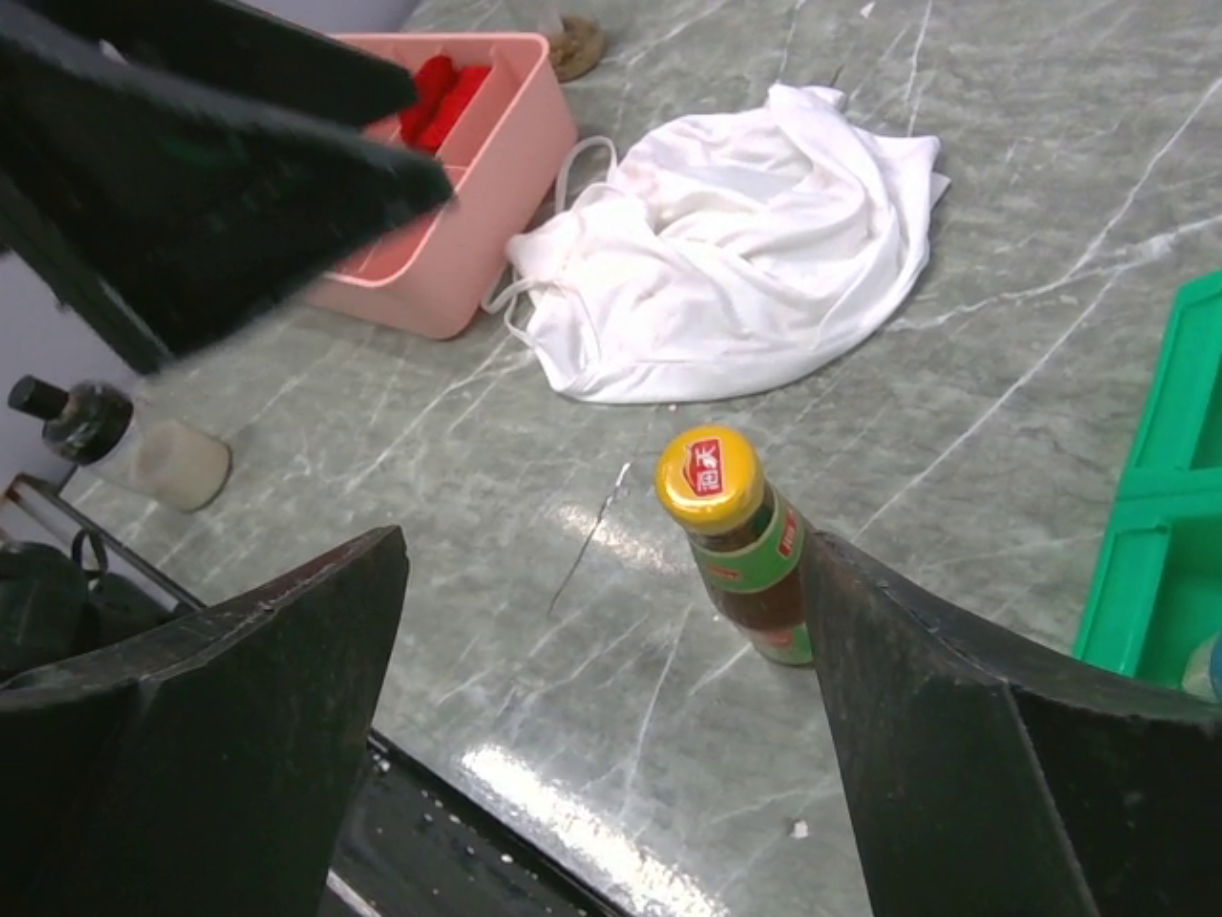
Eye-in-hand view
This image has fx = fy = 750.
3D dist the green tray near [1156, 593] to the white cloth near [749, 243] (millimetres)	293
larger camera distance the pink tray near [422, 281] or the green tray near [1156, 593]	pink tray
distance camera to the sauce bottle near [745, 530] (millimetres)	235
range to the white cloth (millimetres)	476
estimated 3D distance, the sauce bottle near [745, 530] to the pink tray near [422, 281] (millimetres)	351
